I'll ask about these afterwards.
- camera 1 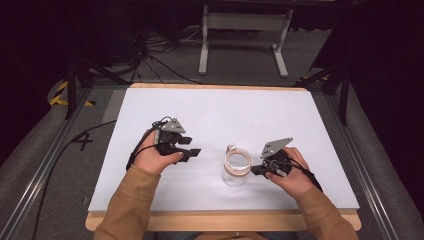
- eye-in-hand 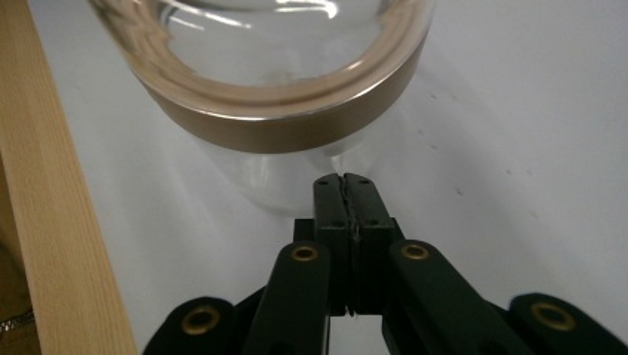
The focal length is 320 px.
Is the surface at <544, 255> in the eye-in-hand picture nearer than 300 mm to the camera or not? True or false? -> true
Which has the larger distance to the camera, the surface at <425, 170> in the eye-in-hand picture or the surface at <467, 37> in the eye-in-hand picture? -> the surface at <467, 37> in the eye-in-hand picture
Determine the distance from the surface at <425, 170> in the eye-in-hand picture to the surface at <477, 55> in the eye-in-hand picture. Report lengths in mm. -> approximately 77 mm
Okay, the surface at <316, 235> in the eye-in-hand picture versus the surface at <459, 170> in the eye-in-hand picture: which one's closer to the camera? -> the surface at <316, 235> in the eye-in-hand picture
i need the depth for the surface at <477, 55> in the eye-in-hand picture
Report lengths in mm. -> approximately 179 mm
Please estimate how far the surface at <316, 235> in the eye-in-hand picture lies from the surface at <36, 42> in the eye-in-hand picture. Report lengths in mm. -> approximately 231 mm
